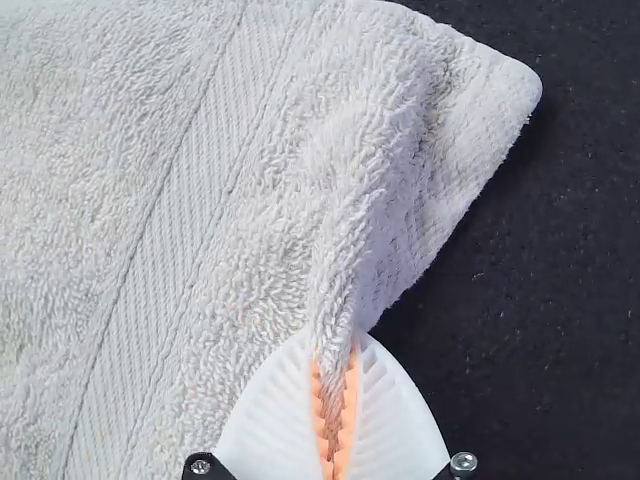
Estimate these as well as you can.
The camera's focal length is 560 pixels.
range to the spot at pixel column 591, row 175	5in
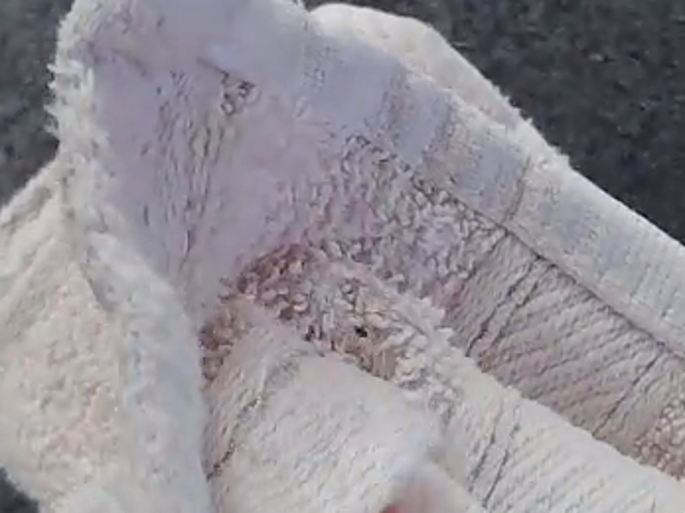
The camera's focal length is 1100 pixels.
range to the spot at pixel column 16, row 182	8in
